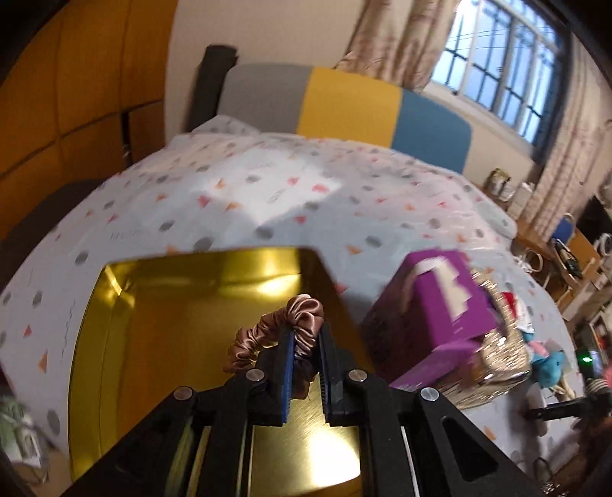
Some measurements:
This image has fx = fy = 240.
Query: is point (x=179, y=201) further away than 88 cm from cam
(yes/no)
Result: no
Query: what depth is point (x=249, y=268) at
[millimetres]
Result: 288 mm
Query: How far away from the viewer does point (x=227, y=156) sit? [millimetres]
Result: 521 mm
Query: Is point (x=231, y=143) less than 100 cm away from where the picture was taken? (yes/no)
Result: yes
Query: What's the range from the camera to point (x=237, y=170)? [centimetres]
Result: 48.7 cm
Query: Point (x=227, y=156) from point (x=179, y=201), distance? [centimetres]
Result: 19.9 cm
